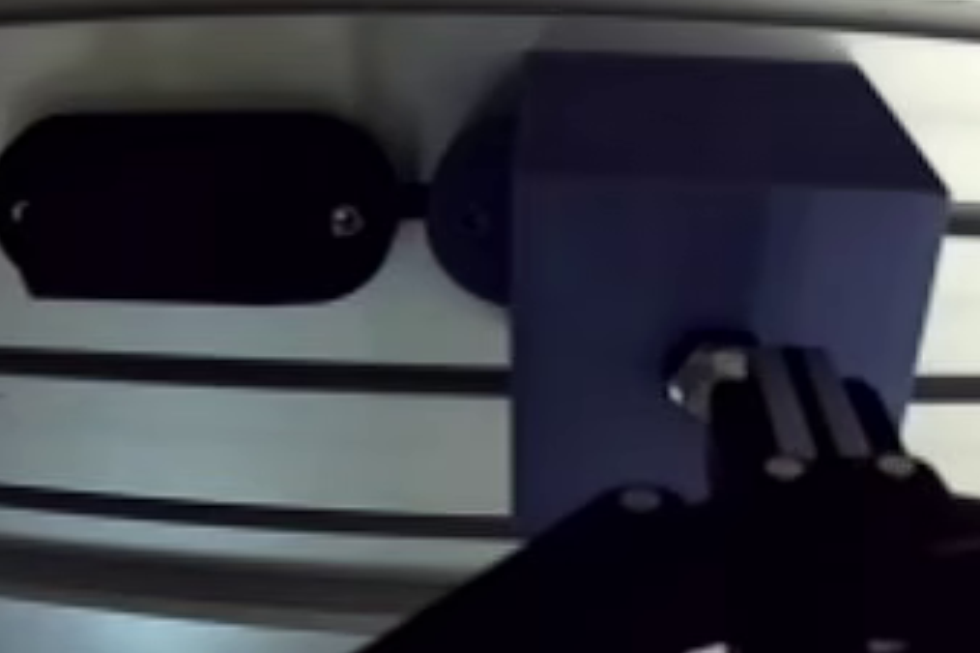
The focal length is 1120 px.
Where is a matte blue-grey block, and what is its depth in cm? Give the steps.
Pixel: (729, 201)
Endpoints: (511, 291), (929, 291)
Apparent size = 929 - 511 = 418 px
Actual size: about 7.3 cm
Distance = focal length * actual size / apparent size = 1120 * 7.3 / 418 = 19.6 cm
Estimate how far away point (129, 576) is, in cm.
31.3
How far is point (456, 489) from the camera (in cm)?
30.0
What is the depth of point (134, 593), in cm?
31.1
